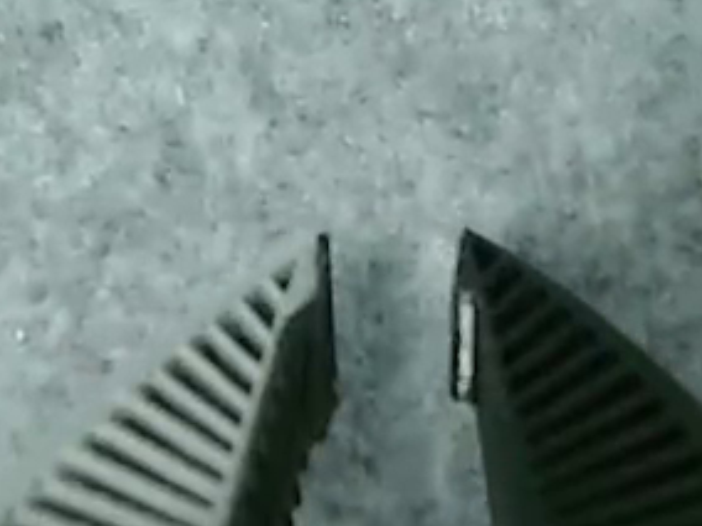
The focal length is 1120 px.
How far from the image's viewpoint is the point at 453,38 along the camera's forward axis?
13.5 cm

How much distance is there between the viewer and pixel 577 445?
0.096 m

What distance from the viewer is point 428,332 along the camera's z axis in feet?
0.449

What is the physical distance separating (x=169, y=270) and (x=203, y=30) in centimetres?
2.9

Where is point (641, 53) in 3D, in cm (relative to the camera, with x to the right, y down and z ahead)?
(3.7, -2.6, 13.8)

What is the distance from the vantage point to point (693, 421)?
9.7cm

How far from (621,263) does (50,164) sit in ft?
0.230

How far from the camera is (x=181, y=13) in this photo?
0.132 meters

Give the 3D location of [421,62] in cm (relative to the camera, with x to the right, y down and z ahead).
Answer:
(0.9, -2.4, 13.5)

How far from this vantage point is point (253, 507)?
0.326ft

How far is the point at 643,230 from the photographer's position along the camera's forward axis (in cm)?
14.0

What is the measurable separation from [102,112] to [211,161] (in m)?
0.014

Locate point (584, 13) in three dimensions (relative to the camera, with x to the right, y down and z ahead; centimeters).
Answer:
(2.9, -3.1, 13.7)

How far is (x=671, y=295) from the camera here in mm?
141

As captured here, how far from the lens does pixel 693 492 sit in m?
0.090

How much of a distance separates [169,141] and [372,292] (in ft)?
0.098
